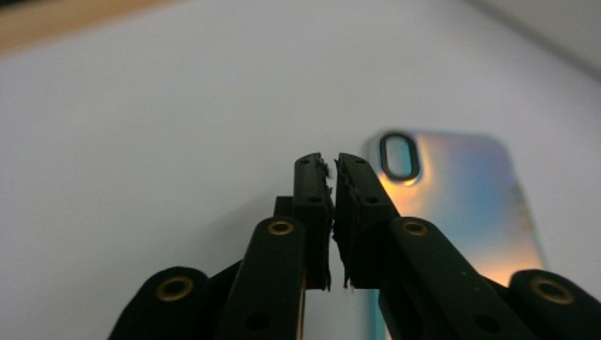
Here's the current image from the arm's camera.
depth of the case at pixel 459,191 = 17 cm
depth of the spot at 468,139 = 19 cm
depth of the spot at 471,123 = 19 cm
depth of the spot at 31,128 = 18 cm
